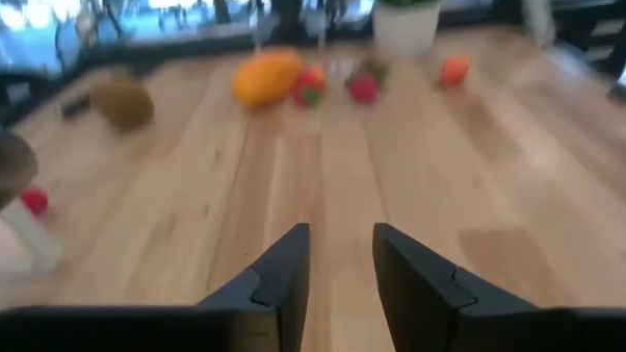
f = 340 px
How much more remote from the camera is point x=337, y=38 than point x=497, y=161?
[A] 44.9 centimetres
[B] 20.0 centimetres
[C] 30.0 centimetres
C
Give the 3D distance separating point x=184, y=56 and point x=497, y=161.
[A] 112.2 centimetres
[B] 53.9 centimetres
B
Depth estimate for point x=196, y=83, please.
[A] 49.4 centimetres
[B] 173.5 centimetres
[C] 26.3 centimetres
[D] 92.5 centimetres
A
Distance from point x=337, y=38 to point x=216, y=176?
[A] 22.6 centimetres
[B] 38.3 centimetres
[C] 13.3 centimetres
B
